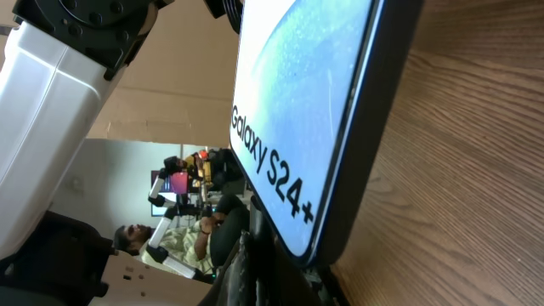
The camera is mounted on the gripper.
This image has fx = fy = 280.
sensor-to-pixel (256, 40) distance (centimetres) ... 9.4
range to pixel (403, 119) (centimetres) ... 33.6
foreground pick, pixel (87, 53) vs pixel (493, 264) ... pixel (87, 53)
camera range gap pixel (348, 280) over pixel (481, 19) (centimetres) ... 17.1
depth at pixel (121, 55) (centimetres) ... 17.9
